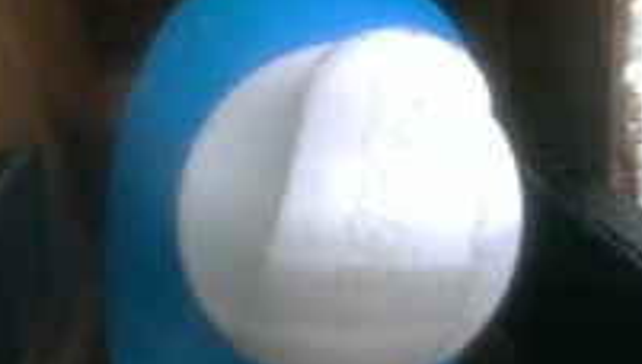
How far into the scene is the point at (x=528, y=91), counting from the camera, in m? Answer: 0.113 metres.
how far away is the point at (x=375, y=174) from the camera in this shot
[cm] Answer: 5.2 centimetres.
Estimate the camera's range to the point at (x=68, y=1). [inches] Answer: 6.8 inches.
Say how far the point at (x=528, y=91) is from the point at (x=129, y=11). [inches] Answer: 6.5 inches.
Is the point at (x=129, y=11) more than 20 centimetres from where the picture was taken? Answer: Yes.
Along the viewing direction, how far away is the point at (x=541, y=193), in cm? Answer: 8.8 centimetres.
